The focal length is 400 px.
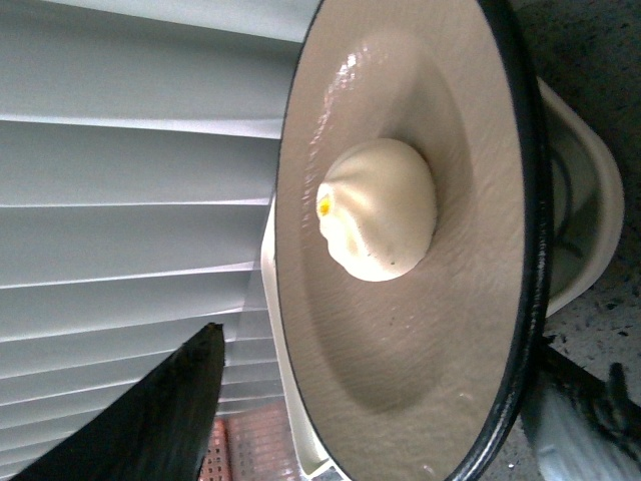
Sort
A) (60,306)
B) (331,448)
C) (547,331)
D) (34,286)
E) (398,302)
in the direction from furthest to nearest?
(60,306) → (34,286) → (331,448) → (398,302) → (547,331)

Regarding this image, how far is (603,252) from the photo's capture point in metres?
0.107

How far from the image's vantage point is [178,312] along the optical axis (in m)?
0.698

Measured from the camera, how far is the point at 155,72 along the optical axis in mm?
363

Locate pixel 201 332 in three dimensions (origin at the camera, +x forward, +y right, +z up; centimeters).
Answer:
(9.4, -2.8, -2.0)

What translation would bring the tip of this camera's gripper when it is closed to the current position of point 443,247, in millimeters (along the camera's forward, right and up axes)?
(35, 34, 22)

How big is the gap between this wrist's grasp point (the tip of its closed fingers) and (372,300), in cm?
9.3

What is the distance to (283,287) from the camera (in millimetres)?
272

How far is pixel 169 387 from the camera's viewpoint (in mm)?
75

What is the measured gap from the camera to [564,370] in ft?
0.255

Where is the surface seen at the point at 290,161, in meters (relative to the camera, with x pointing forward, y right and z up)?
(0.262, -0.020, 0.055)

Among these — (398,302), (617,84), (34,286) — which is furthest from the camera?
(34,286)

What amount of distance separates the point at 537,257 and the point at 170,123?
1.241 feet

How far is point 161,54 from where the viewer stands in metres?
0.361

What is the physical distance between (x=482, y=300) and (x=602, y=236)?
37 millimetres

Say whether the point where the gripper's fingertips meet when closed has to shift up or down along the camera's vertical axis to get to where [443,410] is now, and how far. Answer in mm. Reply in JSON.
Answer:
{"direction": "down", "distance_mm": 29}

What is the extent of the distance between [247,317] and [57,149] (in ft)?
1.261

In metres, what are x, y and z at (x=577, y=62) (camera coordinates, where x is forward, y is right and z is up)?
(0.120, 0.078, 0.056)

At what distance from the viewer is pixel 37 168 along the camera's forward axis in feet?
1.357

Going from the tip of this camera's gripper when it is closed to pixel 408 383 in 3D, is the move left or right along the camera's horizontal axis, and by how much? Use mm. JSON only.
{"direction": "right", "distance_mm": 26}

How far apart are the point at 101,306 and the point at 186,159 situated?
331mm

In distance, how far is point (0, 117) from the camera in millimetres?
340

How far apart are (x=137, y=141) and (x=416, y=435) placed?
424 mm

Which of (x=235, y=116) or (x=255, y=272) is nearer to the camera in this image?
(x=235, y=116)

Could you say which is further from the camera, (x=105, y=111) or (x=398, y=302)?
(x=105, y=111)
